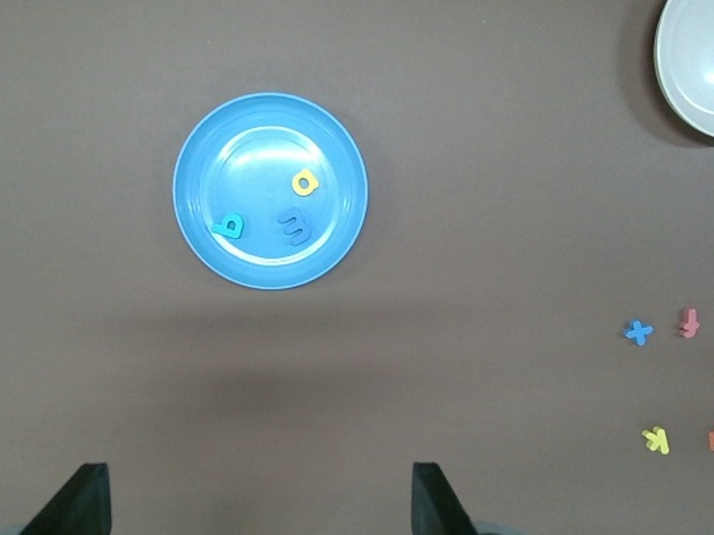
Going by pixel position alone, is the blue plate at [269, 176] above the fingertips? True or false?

true

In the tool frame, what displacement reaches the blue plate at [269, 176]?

1.8 cm to the left / 13.8 cm up / 38.6 cm forward

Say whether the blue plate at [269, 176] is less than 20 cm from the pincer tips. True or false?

false

